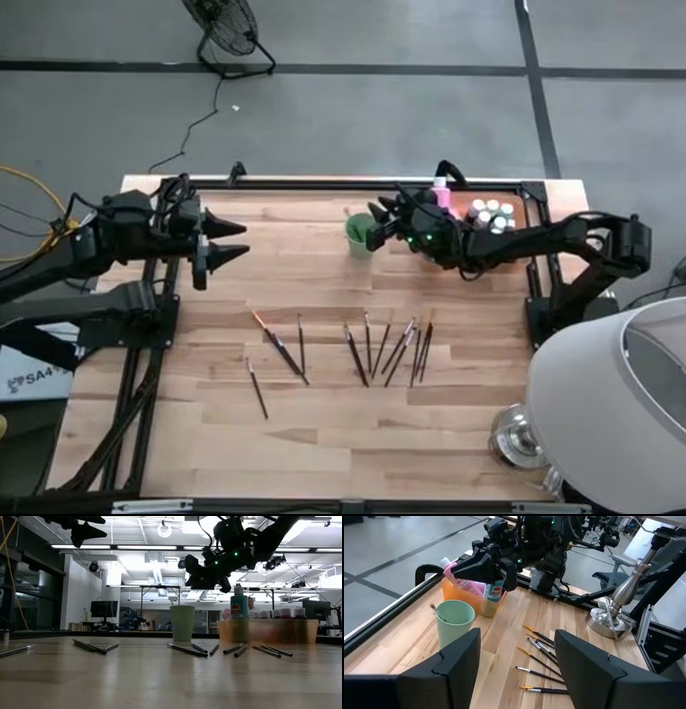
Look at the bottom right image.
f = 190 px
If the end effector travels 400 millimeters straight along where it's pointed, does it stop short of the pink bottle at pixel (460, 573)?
no
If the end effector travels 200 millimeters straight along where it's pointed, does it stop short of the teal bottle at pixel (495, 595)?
yes
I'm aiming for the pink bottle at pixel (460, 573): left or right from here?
Left, as far as I can tell.
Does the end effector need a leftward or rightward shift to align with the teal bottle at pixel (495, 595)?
For the teal bottle at pixel (495, 595), it's left.
